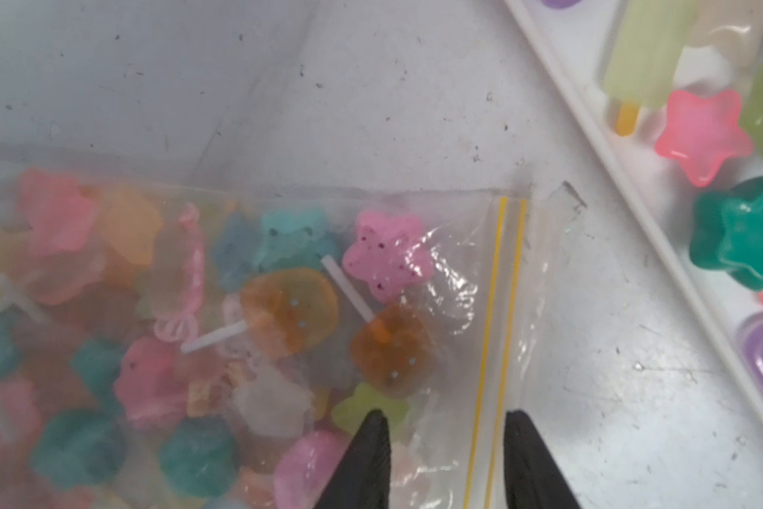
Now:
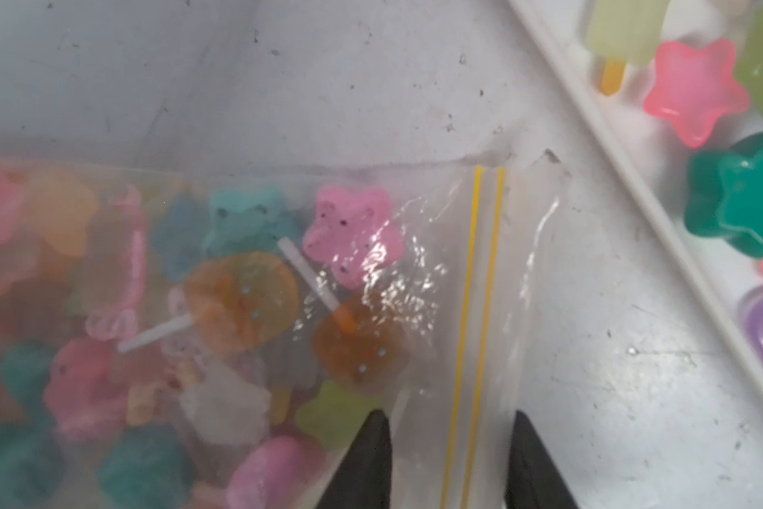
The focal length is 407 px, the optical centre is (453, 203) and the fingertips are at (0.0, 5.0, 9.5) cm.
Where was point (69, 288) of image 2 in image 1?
[137, 294]
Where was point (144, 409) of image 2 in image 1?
[202, 403]
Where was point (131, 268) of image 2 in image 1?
[192, 279]
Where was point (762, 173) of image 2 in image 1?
[759, 216]
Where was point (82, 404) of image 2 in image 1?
[149, 397]
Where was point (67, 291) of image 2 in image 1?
[136, 297]
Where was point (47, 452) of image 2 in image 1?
[116, 437]
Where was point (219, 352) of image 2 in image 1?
[268, 356]
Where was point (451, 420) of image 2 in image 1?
[474, 426]
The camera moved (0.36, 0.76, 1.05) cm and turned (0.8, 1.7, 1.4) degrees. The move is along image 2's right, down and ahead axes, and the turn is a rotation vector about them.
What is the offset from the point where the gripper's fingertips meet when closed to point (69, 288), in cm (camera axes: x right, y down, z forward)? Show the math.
In image 1: (137, 294)
Lens distortion: small
Corrected for the turn = (137, 294) rotated by (-0.8, -1.7, -1.4) degrees = (119, 310)
Parallax in x = 119 − 69 = 50 px
Pixels from centre = 119 − 453 = -334 px
Depth = (focal length × move right − pixels from centre × move ahead) ÷ parallax = (407 × 0.36 − (-334) × 1.05) ÷ 50 = (146.52 − (-350.7)) ÷ 50 = 497.22 ÷ 50 = 9.9 cm
Right of the camera = (x − centre x) × depth ÷ focal length = (69 − 453) × 9.9 ÷ 407 = -9.3 cm
Down from the camera = (y − centre y) × depth ÷ focal length = (288 − 203) × 9.9 ÷ 407 = 2.1 cm
Offset = (right, down, depth) − fingertips = (-9.3, 2.1, 9.9) − (0.0, 5.0, 9.5) = (-9.3, -2.9, 0.4) cm
Between the fingers? no
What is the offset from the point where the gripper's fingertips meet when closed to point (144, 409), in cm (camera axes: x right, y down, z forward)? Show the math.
In image 1: (202, 403)
Lens distortion: small
Corrected for the turn = (202, 403) rotated by (-0.8, -1.7, -1.4) degrees = (188, 420)
Parallax in x = 188 − 144 = 44 px
Pixels from centre = 188 − 453 = -265 px
Depth = (focal length × move right − pixels from centre × move ahead) ÷ parallax = (407 × 0.36 − (-265) × 1.05) ÷ 44 = (146.52 − (-278.25)) ÷ 44 = 424.77 ÷ 44 = 9.7 cm
Right of the camera ≈ -7.3 cm
Down from the camera ≈ 4.6 cm
Offset = (right, down, depth) − fingertips = (-7.3, 4.6, 9.7) − (0.0, 5.0, 9.5) = (-7.3, -0.4, 0.2) cm
Between the fingers? no
